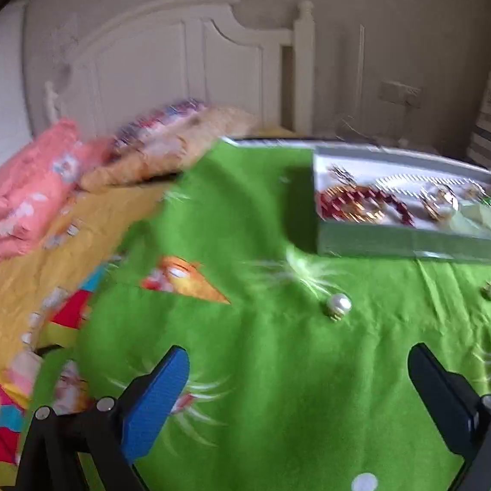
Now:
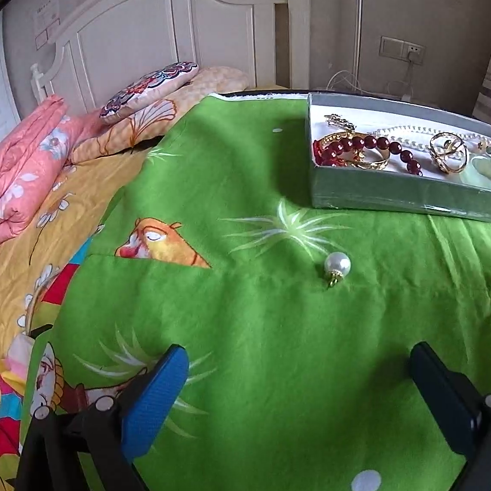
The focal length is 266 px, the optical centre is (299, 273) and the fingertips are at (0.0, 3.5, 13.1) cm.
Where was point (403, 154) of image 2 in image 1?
[398, 205]
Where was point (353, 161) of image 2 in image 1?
[354, 212]
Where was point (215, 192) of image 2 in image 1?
[231, 236]
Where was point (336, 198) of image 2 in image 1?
[338, 246]
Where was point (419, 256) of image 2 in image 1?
[409, 297]
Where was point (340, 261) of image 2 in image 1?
[341, 301]
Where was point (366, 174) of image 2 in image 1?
[364, 227]
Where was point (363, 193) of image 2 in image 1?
[361, 242]
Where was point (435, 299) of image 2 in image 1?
[422, 333]
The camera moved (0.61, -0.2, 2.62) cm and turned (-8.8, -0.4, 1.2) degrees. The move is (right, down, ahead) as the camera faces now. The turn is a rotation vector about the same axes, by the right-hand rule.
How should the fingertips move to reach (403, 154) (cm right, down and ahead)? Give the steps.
Same point in image 1: (398, 205)
Lens distortion: too large to triangulate
Estimated depth ≈ 19.3 cm
Right of the camera ≈ 8.7 cm
Down from the camera ≈ -9.9 cm
Offset = (right, down, depth) - fingertips = (8.7, -9.9, 19.3) - (0.0, 3.5, 13.1) = (8.7, -13.4, 6.2) cm
Between the fingers? no
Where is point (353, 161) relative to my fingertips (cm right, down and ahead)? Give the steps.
Same point in image 1: (354, 212)
Lens distortion: too large to triangulate
Estimated depth ≈ 19.3 cm
Right of the camera ≈ 4.3 cm
Down from the camera ≈ -8.9 cm
Offset = (right, down, depth) - fingertips = (4.3, -8.9, 19.3) - (0.0, 3.5, 13.1) = (4.3, -12.4, 6.2) cm
Between the fingers? no
